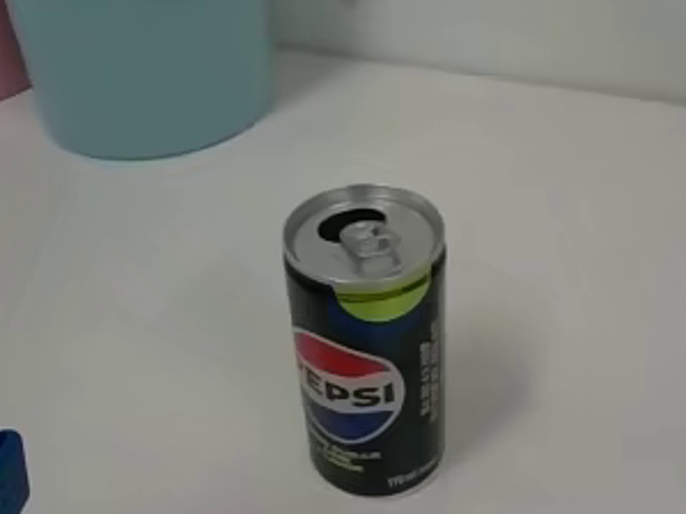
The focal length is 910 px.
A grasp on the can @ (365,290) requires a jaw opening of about 4.8 cm.
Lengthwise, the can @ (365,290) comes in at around 11.1 cm.
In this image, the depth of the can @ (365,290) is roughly 27.0 cm.
